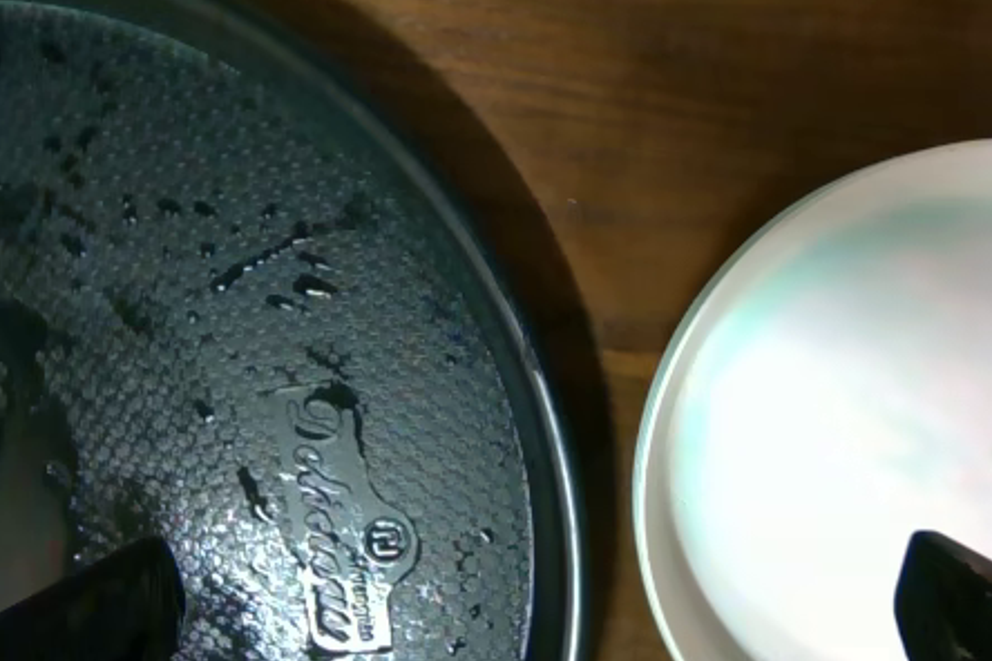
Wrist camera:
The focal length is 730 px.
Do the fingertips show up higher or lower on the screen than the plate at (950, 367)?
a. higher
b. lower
b
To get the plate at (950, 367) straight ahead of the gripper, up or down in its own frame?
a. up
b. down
b
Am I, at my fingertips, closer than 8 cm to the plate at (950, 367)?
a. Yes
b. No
b
